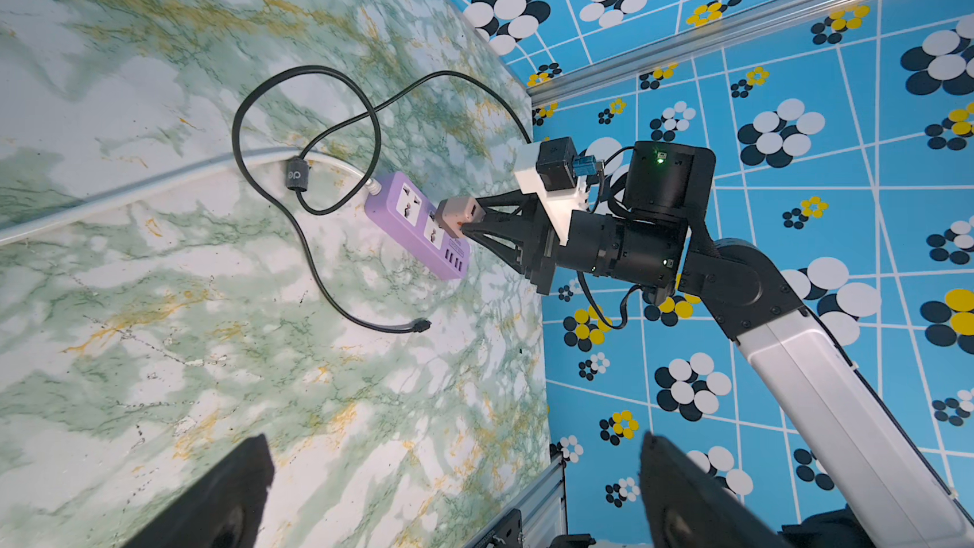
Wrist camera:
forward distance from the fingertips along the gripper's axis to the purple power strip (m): 0.31
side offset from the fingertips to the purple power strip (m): 0.05 left
